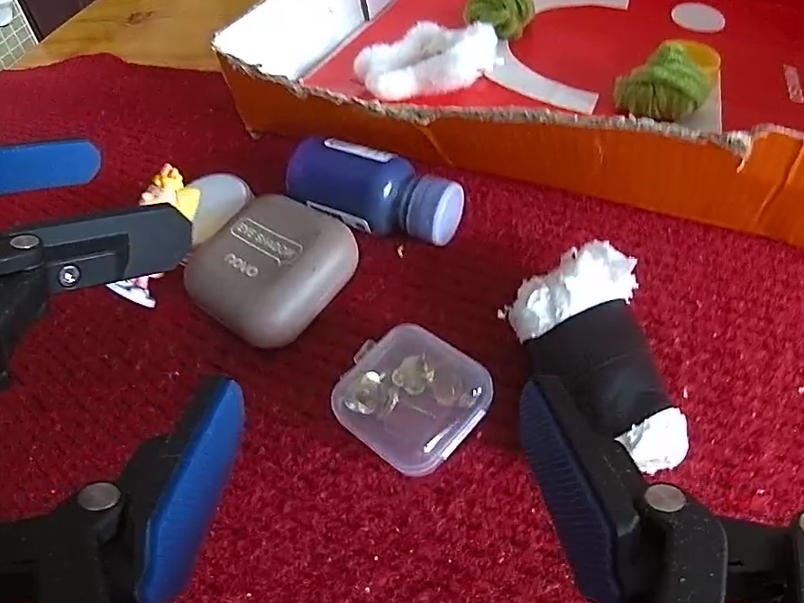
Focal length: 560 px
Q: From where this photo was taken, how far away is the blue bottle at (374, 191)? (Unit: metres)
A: 0.178 m
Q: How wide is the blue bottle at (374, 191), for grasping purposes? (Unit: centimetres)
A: 2.7 cm
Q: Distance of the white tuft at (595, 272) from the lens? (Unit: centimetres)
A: 14.1 cm
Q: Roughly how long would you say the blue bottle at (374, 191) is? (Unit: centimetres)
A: 6.2 cm
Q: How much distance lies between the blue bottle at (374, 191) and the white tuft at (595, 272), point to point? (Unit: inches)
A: 2.9 in
